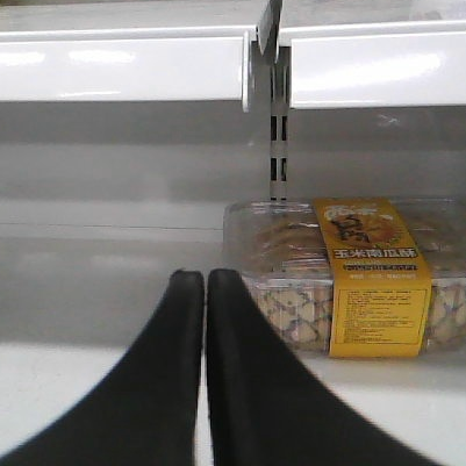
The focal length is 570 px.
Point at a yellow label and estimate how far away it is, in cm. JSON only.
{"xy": [379, 265], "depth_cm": 44.7}
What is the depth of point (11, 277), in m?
0.645
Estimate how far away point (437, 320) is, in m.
0.454
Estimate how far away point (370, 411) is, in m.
0.429
